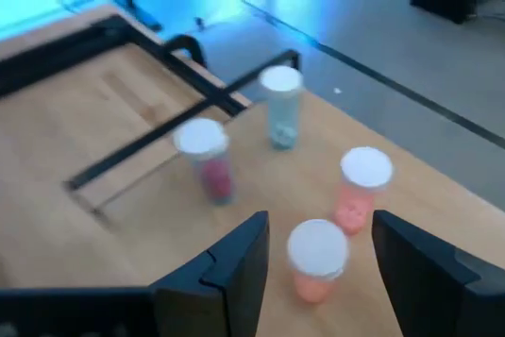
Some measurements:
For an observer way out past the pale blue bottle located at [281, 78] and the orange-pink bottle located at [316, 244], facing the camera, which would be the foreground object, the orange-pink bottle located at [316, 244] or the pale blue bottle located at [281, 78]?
The pale blue bottle
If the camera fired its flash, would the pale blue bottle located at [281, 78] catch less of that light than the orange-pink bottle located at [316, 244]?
Yes
